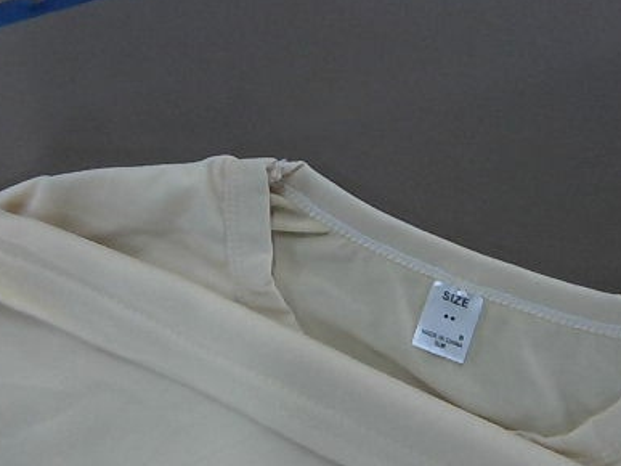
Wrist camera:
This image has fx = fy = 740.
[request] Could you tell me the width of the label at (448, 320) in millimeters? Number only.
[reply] 21
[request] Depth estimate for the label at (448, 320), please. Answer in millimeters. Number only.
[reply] 283
